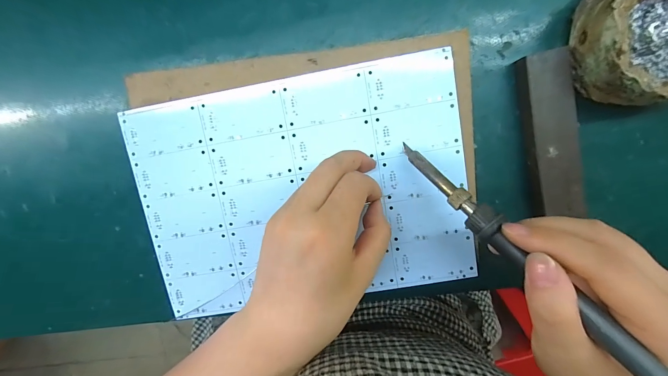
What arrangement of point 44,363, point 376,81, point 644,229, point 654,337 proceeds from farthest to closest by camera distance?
1. point 44,363
2. point 644,229
3. point 376,81
4. point 654,337

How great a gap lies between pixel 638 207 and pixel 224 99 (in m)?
0.323

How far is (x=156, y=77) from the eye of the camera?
0.214 m

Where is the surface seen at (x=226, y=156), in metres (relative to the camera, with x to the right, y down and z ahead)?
(-0.079, -0.023, 0.216)

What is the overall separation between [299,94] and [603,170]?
0.788 ft

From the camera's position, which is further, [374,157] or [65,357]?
[65,357]

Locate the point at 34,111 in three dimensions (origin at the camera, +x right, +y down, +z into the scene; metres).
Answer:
(-0.240, -0.061, 0.236)

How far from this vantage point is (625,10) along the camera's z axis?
0.564 feet

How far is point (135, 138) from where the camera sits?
216 mm

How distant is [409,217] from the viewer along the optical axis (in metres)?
0.217

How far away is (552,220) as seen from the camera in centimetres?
15.7

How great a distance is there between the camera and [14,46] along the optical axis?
0.225 m

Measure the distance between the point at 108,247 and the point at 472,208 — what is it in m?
0.294

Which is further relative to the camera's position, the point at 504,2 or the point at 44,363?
the point at 44,363

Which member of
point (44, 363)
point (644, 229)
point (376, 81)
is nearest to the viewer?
point (376, 81)

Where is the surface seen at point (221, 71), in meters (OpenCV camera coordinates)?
(-0.082, -0.085, 0.215)

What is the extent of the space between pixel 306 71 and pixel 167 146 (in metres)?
0.116

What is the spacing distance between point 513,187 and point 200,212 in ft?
0.797

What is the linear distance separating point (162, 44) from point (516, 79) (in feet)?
0.877

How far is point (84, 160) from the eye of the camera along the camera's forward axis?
9.55 inches

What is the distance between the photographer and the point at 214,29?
221 mm

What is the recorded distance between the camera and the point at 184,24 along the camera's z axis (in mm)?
221

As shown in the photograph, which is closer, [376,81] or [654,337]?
[654,337]
